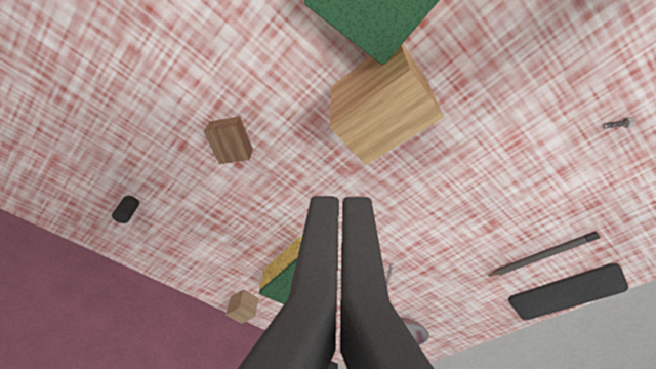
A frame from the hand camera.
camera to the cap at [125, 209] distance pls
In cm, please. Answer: 39.5 centimeters
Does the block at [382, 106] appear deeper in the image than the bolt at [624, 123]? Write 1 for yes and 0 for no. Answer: 0
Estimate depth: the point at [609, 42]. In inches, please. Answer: 11.3 inches
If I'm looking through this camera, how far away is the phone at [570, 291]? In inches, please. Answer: 19.4 inches
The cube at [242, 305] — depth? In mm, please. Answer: 507 millimeters
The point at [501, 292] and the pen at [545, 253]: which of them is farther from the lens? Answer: The point at [501, 292]
